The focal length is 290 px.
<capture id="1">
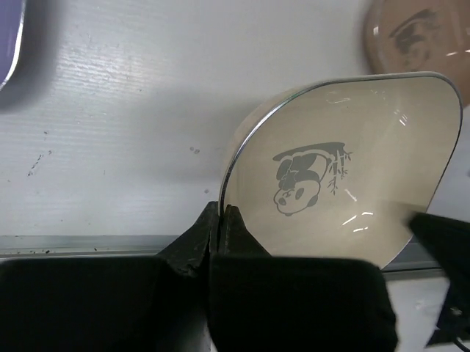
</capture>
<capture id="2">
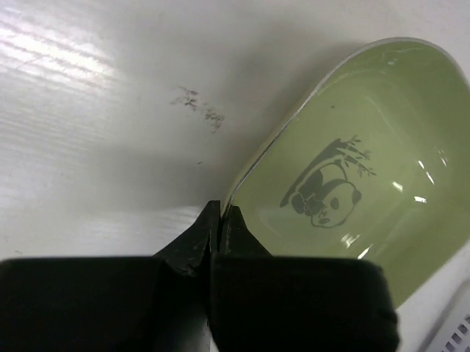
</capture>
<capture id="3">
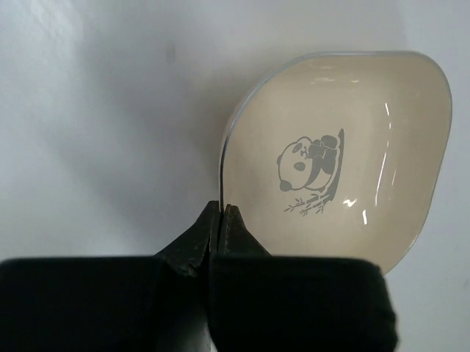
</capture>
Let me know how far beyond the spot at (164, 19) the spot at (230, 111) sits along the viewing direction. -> 2.9 cm
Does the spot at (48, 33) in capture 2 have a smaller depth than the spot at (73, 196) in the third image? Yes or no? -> Yes
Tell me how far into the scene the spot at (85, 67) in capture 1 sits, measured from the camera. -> 21.7 cm
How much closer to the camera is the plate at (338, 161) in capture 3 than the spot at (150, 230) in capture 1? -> 7.2 cm
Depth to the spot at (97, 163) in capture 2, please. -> 13.3 cm
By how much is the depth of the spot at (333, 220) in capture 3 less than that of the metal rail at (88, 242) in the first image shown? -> 4.7 cm
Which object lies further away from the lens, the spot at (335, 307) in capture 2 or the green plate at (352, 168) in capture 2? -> The green plate at (352, 168) in capture 2
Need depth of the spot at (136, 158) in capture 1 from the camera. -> 24.5 cm
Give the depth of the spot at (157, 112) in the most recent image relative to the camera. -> 15.7 cm
